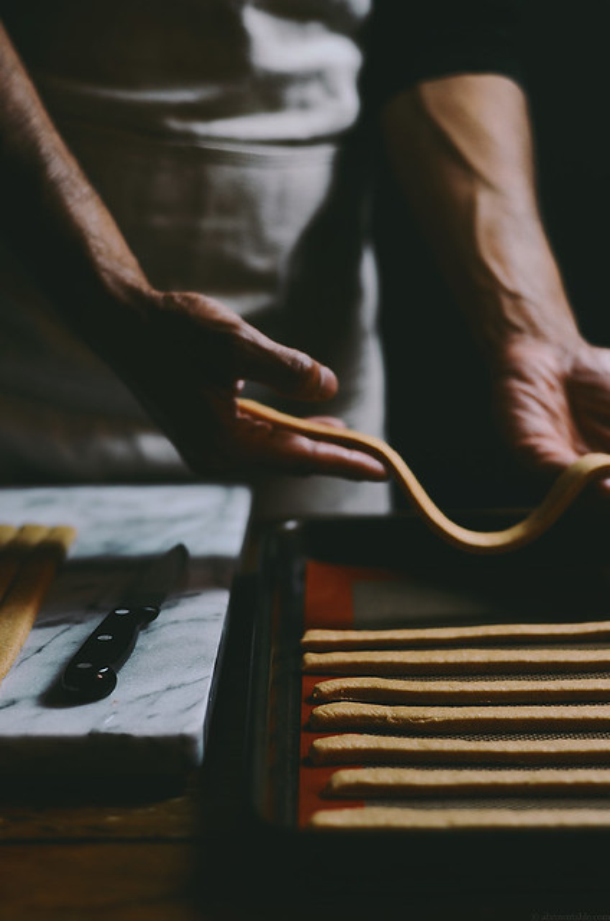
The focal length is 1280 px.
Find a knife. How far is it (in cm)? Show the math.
Position in the image: (121, 629)
Edge pixels: (72, 698), (183, 544)
Size in the image = √((183 - 72)² + (698 - 544)²) = 190 px
Real size ≈ 13.5 cm
Depth = focal length × real size / size in the image = 1280 × 13.5 / 190 = 90.9 cm
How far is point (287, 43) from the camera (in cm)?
124.7
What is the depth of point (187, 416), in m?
1.07
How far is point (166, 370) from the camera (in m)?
1.04
